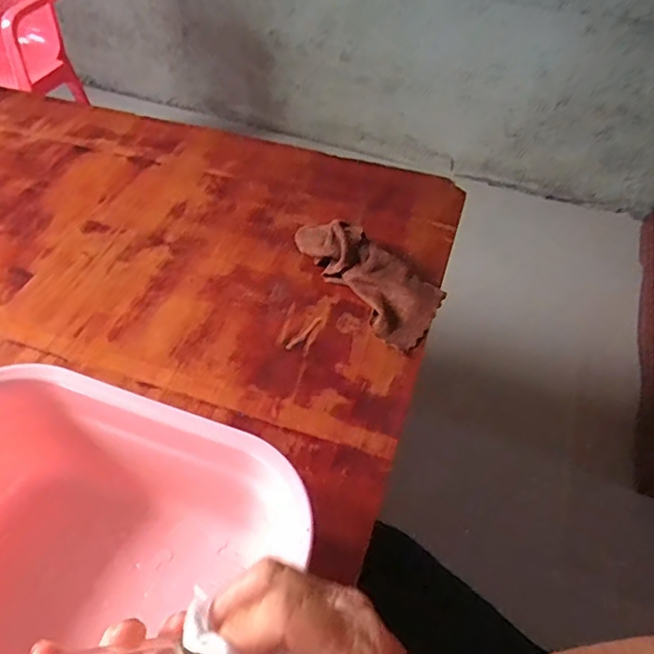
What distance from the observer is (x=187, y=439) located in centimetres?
41.6

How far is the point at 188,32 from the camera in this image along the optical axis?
1657mm

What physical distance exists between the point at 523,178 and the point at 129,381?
56.26 inches

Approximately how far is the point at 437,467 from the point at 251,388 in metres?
0.761

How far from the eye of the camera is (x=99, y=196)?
0.771 m

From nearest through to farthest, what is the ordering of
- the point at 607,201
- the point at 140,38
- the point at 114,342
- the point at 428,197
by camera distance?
the point at 114,342
the point at 428,197
the point at 607,201
the point at 140,38

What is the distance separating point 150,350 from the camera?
0.596 meters

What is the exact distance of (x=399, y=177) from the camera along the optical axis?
0.792 metres

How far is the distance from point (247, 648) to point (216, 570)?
237 millimetres

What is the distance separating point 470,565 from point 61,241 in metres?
1.049

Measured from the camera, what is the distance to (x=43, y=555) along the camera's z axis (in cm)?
45.8

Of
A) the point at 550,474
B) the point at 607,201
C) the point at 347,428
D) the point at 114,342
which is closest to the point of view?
the point at 347,428

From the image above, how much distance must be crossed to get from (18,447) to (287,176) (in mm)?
501

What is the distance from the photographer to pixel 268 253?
0.700 meters

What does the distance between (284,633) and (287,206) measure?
60.1 centimetres

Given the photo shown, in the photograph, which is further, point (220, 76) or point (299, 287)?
point (220, 76)

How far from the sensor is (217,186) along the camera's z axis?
788 millimetres

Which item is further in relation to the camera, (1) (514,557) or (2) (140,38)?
(2) (140,38)

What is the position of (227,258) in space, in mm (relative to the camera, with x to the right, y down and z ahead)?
(-121, -84, 686)

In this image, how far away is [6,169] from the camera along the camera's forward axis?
0.810 meters

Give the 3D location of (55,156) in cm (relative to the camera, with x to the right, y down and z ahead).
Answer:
(-39.6, -24.9, 82.0)

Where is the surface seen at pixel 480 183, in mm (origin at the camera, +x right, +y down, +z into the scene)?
(471, -440, 1723)

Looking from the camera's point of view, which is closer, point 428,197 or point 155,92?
point 428,197
